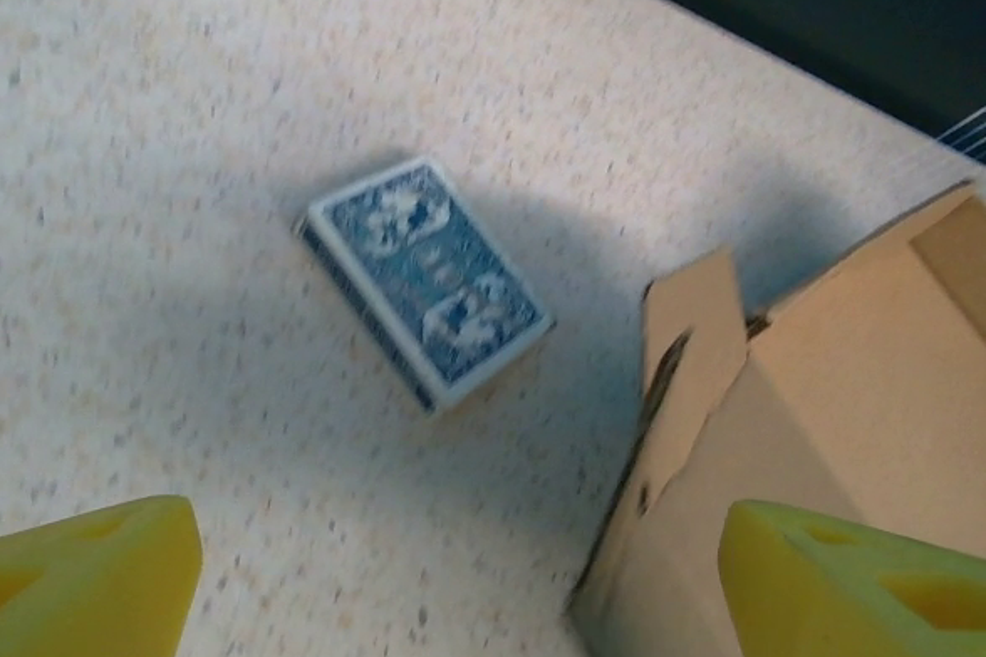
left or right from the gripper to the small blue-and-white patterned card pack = Left.
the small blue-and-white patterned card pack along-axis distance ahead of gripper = 0.15 m.
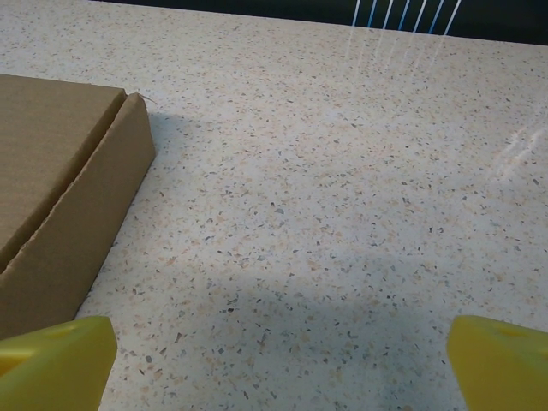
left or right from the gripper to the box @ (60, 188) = Left.
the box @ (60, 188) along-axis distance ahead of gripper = 0.07 m.
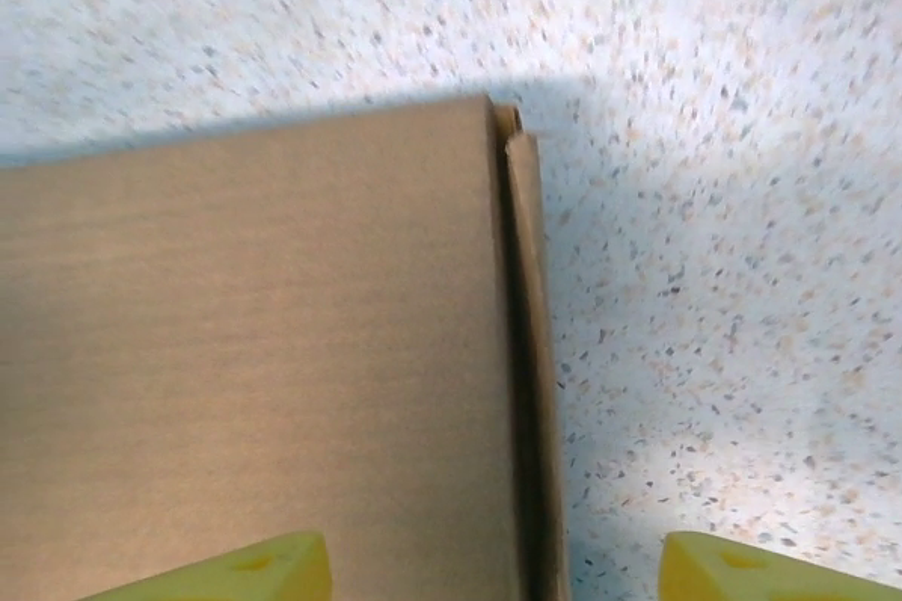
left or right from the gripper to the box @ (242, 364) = Left.
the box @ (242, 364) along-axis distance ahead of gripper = 0.06 m.
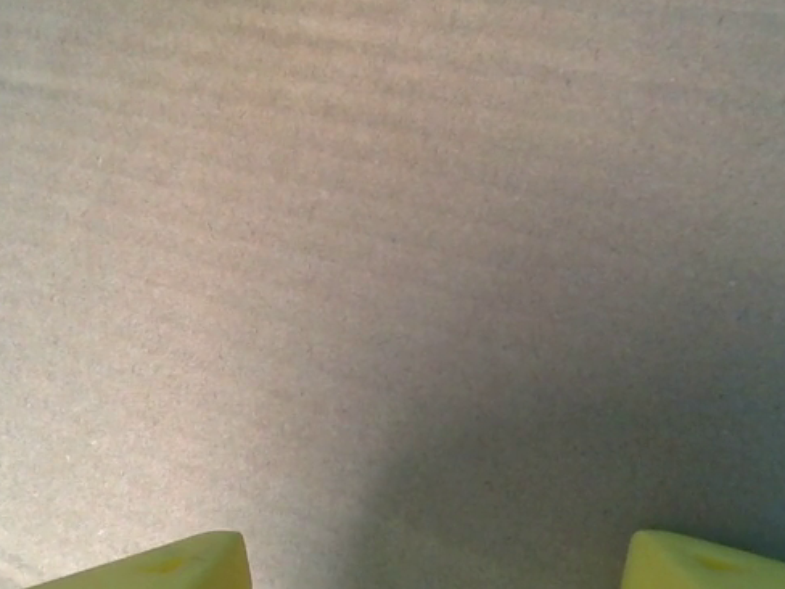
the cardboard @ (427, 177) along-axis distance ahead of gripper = 0.04 m.
